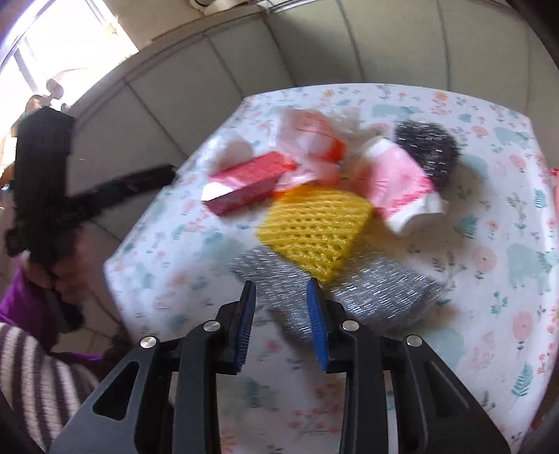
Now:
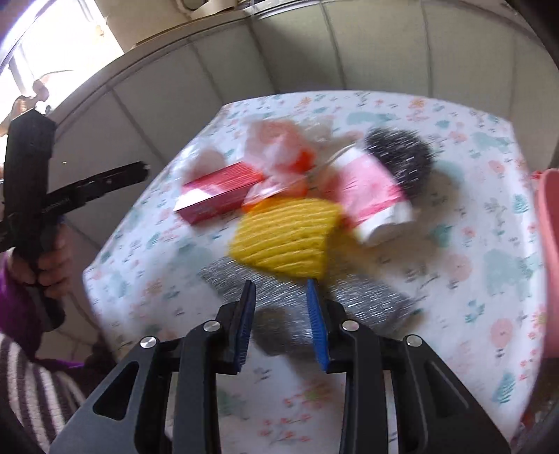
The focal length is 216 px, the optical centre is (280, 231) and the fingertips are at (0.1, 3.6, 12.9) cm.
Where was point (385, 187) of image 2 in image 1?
[416, 178]
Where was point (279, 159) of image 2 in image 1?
[311, 149]
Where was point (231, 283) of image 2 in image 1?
[259, 274]
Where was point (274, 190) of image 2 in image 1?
[306, 178]
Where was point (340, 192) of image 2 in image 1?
[373, 182]
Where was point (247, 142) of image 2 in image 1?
[279, 131]
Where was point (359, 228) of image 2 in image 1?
[392, 218]
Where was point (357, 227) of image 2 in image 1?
[391, 217]
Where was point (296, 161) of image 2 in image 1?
[328, 151]
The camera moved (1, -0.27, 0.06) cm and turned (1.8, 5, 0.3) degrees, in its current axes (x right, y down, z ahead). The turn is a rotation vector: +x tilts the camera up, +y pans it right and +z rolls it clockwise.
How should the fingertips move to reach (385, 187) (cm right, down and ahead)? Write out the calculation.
In image 1: (416, 178)
Lens distortion: too large to triangulate
Estimated depth ≈ 12.2 cm
Right of the camera ≈ 6.6 cm
Down from the camera ≈ -2.8 cm
Offset = (right, down, depth) - fingertips = (6.6, -2.8, 12.2) - (0.1, 3.6, 12.9) = (6.5, -6.4, -0.7) cm
Is that point where the fingertips would close? no
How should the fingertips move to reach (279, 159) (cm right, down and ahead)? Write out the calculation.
In image 1: (311, 149)
Lens distortion: too large to triangulate
Estimated depth ≈ 14.9 cm
Right of the camera = (x - centre x) * depth / focal length = (279 - 280) * 14.9 / 216 = -0.1 cm
Down from the camera = (y - centre y) * depth / focal length = (159 - 231) * 14.9 / 216 = -5.0 cm
Offset = (right, down, depth) - fingertips = (-0.1, -5.0, 14.9) - (0.1, 3.6, 12.9) = (-0.2, -8.6, 2.0) cm
Is that point where the fingertips would close? no
